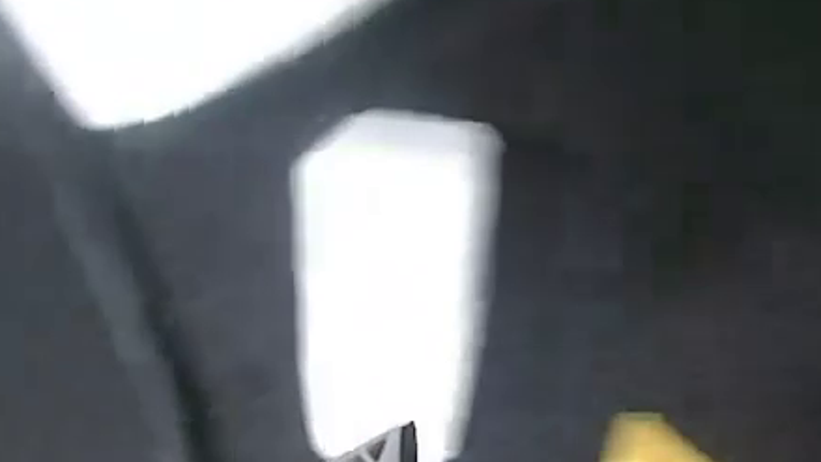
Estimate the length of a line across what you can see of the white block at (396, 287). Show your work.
Real size ≈ 3.2 cm
Opposite edges: (296, 278), (485, 295)
Apparent size = √((485 - 296)² + (295 - 278)²) = 190 px
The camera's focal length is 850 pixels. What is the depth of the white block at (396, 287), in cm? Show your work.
Distance = focal length × real size / apparent size = 850 × 3.2 / 190 = 14.3 cm
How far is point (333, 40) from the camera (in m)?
0.131
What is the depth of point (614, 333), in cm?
14.7
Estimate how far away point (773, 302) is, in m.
0.143
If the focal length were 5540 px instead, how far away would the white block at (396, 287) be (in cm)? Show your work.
Distance = focal length × real size / apparent size = 5540 × 3.2 / 190 = 93.3 cm
